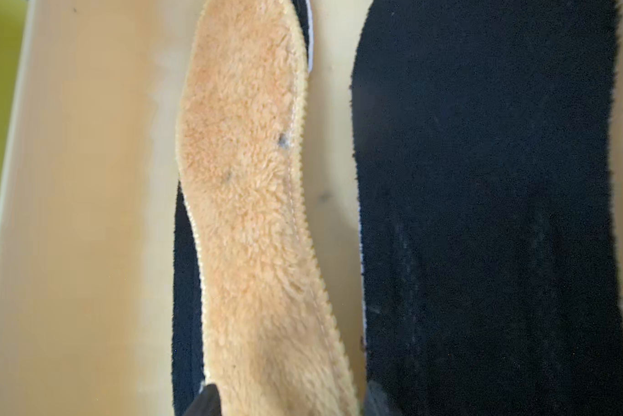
The orange-yellow insole at pixel (249, 210) is located 0.066 metres from the end effector's fingertips.
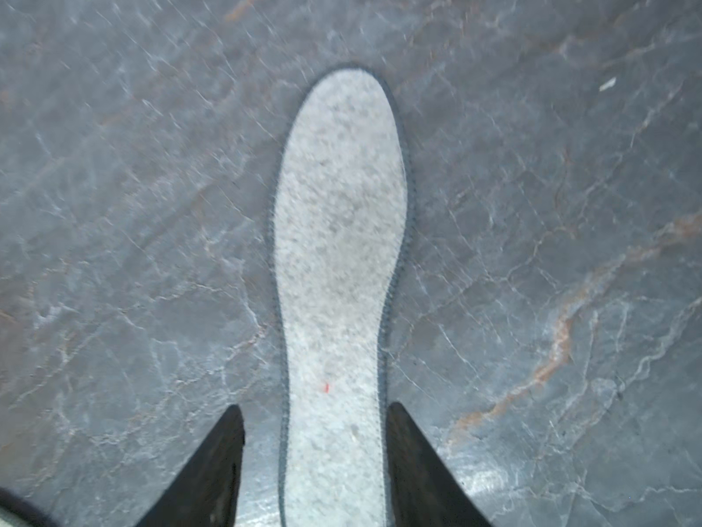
The grey-white felt insole at pixel (337, 255) is located 0.087 metres from the end effector's fingertips.
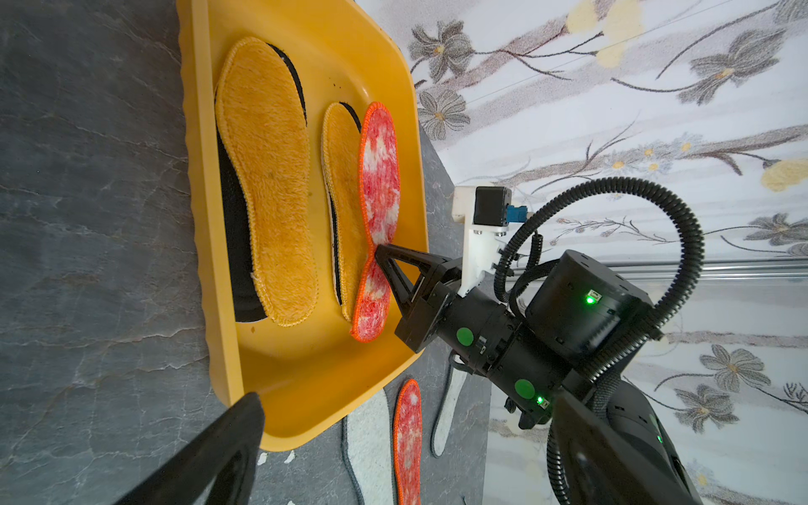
The red mottled insole at pixel (379, 174) is located 0.230 metres from the end effector's fingertips.
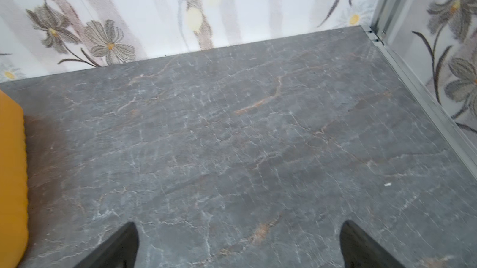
The tray at pixel (7, 164) is located 0.343 metres from the end effector's fingertips.
